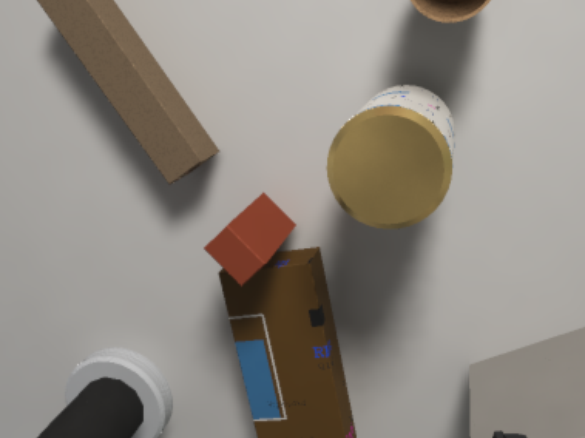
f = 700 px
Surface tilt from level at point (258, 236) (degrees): 90
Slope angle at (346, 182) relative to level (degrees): 0
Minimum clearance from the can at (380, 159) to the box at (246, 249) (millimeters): 70
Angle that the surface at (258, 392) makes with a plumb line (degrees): 90
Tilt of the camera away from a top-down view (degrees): 21
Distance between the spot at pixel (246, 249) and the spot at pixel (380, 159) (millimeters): 113
